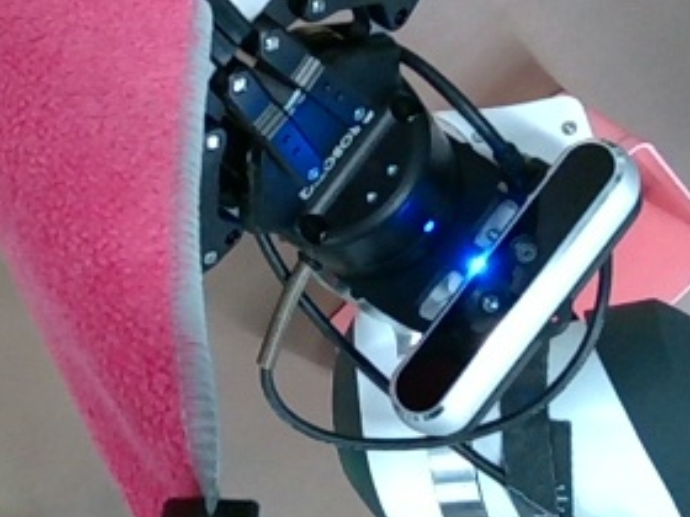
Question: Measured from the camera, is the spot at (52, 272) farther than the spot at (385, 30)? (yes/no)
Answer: no

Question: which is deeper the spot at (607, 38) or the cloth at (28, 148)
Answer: It would be the spot at (607, 38).

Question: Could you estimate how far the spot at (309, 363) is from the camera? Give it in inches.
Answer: Roughly 37.4 inches.

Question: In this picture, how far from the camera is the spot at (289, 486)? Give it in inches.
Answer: That's 42.7 inches.

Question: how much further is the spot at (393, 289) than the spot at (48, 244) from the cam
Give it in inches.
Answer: By about 6.5 inches.

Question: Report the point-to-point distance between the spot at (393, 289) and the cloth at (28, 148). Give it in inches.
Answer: Roughly 7.0 inches in a straight line.

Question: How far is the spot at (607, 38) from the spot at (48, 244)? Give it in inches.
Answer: Just about 29.1 inches.

